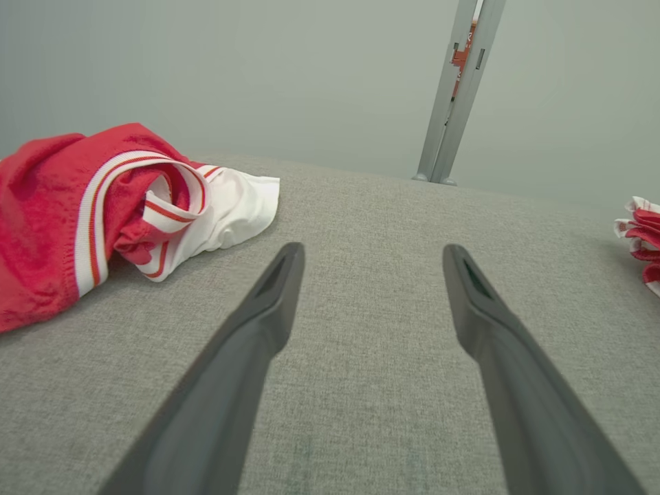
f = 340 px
Need depth of the metal post at (465, 90) from the camera.
A: 46.4 in
B: 24.1 in
C: 12.5 in
D: 89.5 in
B

Need depth of point (506, 225) from the camera.
A: 8.1 in
B: 12.8 in
B

Need depth of point (544, 229) from the camera.
A: 12.9 in
B: 18.6 in
A

Need depth of point (636, 245) from the camera.
A: 5.5 in
B: 10.6 in
B

Need depth of point (29, 203) from the camera.
A: 16.9 in
B: 4.0 in
C: 8.3 in
C

Need depth of point (432, 66) from the camera.
A: 23.4 in
B: 36.6 in
A

I want to know how far the metal post at (465, 90) is from point (544, 229).
A: 29.5 in
B: 4.6 in
C: 15.9 in
D: 8.6 in
C

